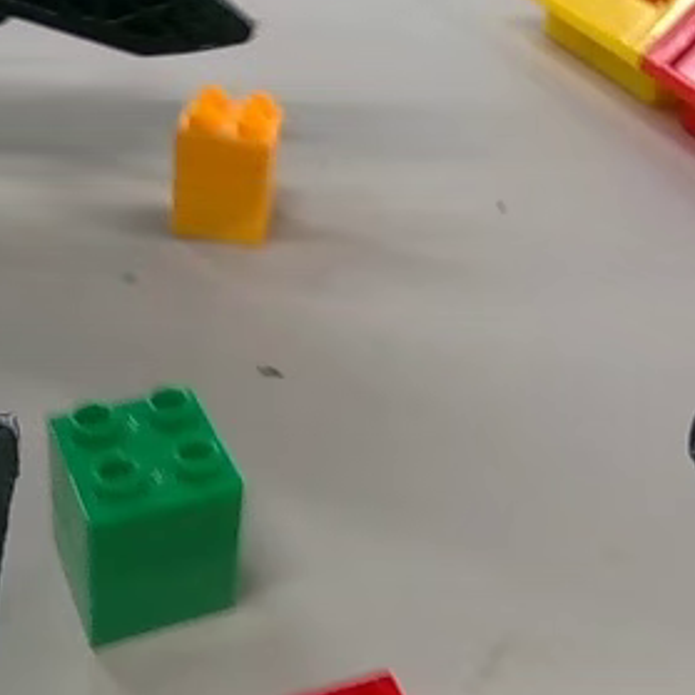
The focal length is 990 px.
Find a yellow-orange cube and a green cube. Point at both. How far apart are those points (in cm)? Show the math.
Yellow-orange cube: pixel (222, 188), depth ≈ 30.2 cm
Green cube: pixel (145, 486), depth ≈ 18.1 cm
Gap across the image ≈ 7.4 cm
Depth gap = 30.2 − 18.1 = 12.1 cm
Straight-line distance = √(gap across the image² + depth gap²) = √(7.4² + 12.1²) = 14.2 cm
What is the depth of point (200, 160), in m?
0.295
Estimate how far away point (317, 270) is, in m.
0.311
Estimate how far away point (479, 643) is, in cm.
20.4
